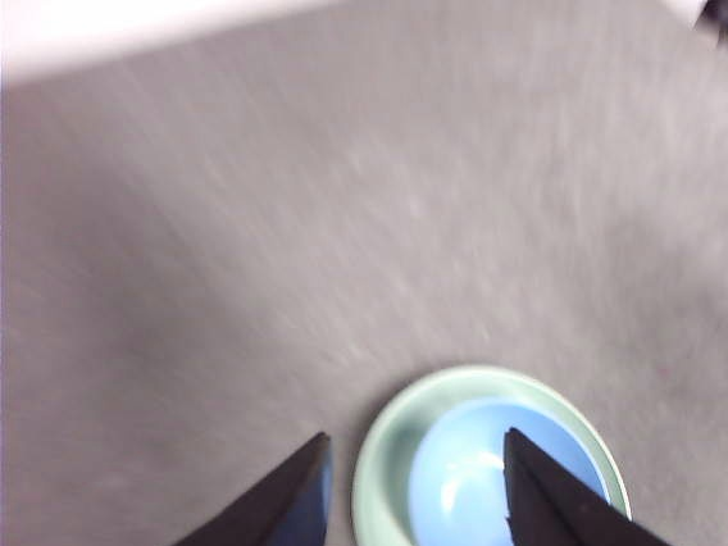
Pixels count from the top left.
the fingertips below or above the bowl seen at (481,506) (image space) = above
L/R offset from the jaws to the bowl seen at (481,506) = 0.04 metres right
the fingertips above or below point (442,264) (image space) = below
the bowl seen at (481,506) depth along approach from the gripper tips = 0.24 metres
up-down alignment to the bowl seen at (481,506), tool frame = 0.21 metres down
